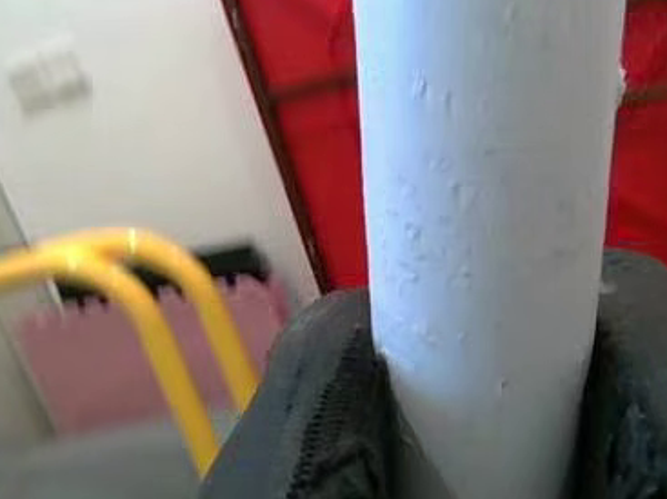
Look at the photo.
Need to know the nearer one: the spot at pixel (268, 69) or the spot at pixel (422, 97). the spot at pixel (422, 97)
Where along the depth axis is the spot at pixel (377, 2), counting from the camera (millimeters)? 62 millimetres
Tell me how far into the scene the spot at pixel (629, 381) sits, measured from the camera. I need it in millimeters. 67 millimetres
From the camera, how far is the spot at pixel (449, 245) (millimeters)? 63 millimetres
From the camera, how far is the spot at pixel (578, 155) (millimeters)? 61 millimetres
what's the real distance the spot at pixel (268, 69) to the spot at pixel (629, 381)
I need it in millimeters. 1009 millimetres
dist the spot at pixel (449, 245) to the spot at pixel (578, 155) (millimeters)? 13 millimetres
